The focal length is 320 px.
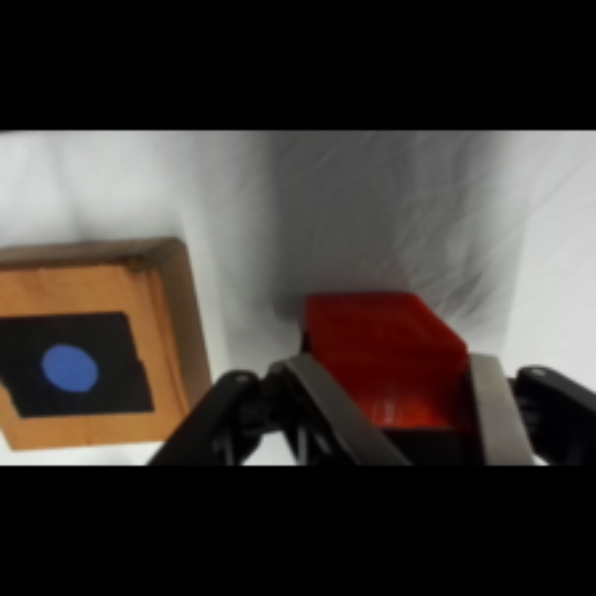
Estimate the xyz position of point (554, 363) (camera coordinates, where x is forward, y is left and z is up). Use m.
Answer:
(0.173, -0.138, -0.033)

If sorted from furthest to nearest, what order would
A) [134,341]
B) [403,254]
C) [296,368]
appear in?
1. [403,254]
2. [134,341]
3. [296,368]

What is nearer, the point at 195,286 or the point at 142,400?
the point at 142,400

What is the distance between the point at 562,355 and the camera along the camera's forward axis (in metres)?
0.172

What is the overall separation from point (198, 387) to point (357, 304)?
86mm

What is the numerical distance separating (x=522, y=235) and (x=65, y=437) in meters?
0.230

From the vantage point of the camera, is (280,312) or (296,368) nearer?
(296,368)

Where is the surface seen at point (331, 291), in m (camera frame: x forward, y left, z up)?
(0.160, -0.016, 0.005)

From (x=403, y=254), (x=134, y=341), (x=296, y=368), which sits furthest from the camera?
(x=403, y=254)

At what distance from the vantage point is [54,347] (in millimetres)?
129

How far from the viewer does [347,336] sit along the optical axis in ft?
0.388

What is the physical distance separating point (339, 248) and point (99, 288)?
10.1cm

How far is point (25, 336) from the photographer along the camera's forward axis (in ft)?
0.418

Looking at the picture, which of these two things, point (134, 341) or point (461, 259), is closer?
point (134, 341)

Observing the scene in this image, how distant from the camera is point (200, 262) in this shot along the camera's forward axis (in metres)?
0.155

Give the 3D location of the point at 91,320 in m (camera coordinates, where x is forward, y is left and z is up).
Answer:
(0.125, 0.081, -0.007)

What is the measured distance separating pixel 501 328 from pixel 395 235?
3.02 inches

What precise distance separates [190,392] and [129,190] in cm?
9.5

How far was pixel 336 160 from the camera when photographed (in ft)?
0.458

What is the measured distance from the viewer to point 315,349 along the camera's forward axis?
0.113 metres

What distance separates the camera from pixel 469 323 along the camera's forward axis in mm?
166

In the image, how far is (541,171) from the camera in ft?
0.463

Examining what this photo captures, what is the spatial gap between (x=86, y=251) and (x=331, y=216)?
10.4 centimetres
